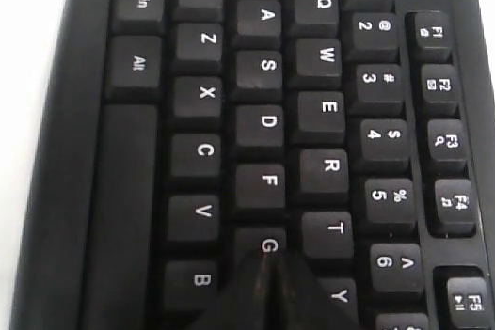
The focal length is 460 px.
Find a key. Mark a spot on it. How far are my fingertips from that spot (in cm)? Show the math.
Where the fingertips would meet: pixel (272, 308), depth: about 12.0 cm
Key: pixel (134, 55), depth: about 14.6 cm
Ahead = object depth - fingertip depth = 14.6 - 12.0 = 2.6 cm
Right of the fingertips: about -4.3 cm
Down from the fingertips: about -7.2 cm
Distance = sqrt(ahead^2 + right^2 + down^2) = sqrt(2.6^2 + (-4.3)^2 + (-7.2)^2) = 8.8 cm
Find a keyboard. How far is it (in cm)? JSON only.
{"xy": [234, 113], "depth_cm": 14.2}
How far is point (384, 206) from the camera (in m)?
0.135
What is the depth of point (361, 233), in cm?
13.5
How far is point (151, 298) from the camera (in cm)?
12.7
